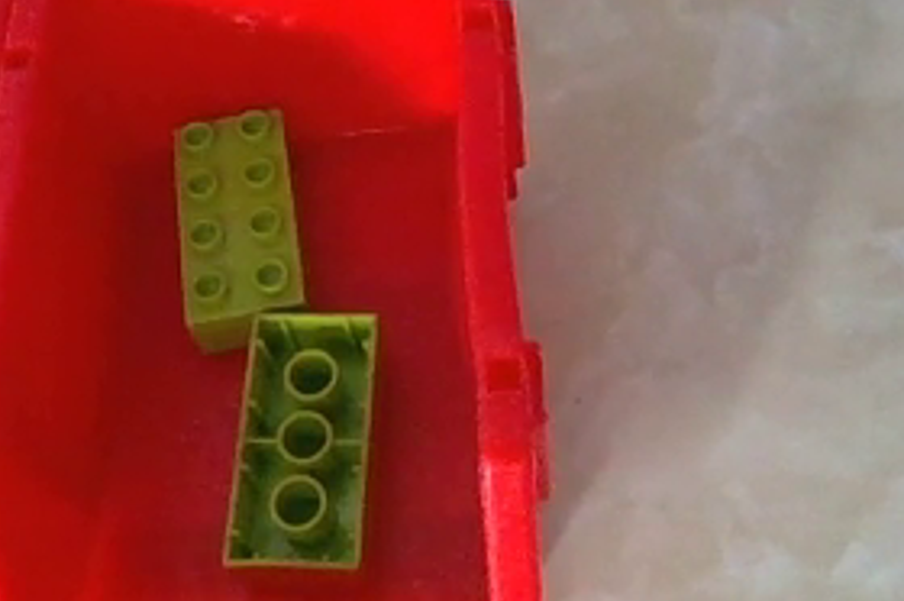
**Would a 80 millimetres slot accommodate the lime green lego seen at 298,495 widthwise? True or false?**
True

